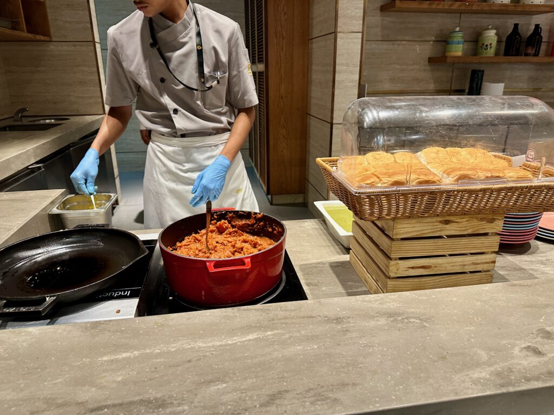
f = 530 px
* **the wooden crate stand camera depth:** 1.2 m
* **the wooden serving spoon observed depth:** 1.3 m
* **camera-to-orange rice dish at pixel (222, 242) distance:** 1.3 m
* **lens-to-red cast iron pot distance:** 1.1 m
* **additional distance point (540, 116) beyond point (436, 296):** 0.3 m
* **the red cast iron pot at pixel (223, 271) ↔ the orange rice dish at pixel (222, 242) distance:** 0.2 m
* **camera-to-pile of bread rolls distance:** 1.3 m
